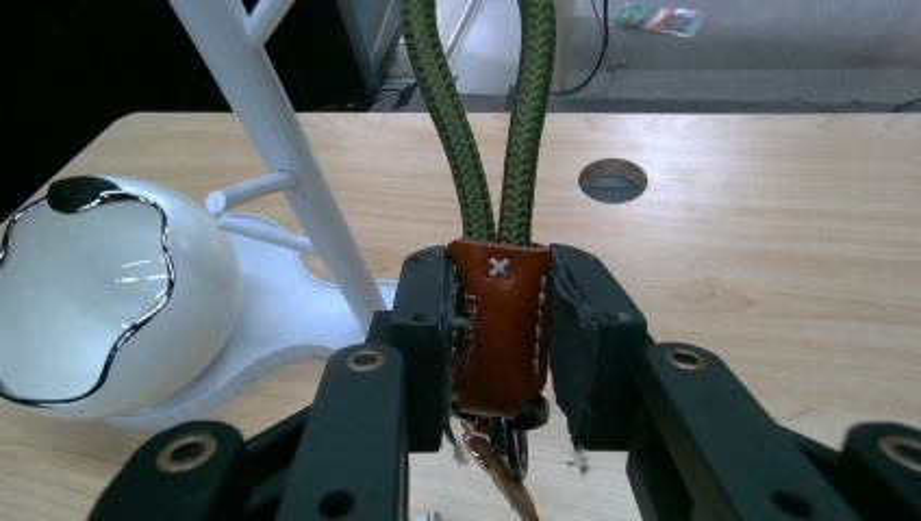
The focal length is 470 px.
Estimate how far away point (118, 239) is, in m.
0.290
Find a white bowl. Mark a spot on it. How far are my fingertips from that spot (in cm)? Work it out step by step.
Where the fingertips would meet: pixel (496, 287), depth ≈ 11.2 cm
White bowl: pixel (120, 268), depth ≈ 29.5 cm
Forward = object depth - fingertip depth = 29.5 - 11.2 = 18.3 cm
Right of the fingertips ≈ -22.2 cm
Down from the fingertips ≈ -0.1 cm
Straight-line distance = sqrt(forward^2 + right^2 + down^2) = sqrt(18.3^2 + (-22.2)^2 + (-0.1)^2) = 28.8 cm
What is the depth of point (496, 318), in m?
0.093
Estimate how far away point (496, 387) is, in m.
0.096
